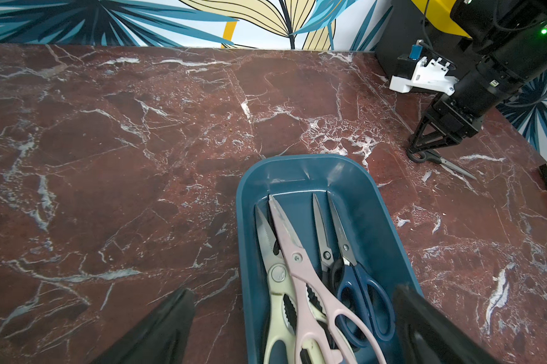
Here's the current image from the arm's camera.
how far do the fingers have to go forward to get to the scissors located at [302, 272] about 3.6 in
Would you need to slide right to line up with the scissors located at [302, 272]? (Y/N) Y
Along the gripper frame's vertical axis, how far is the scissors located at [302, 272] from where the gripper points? 3.9 in down
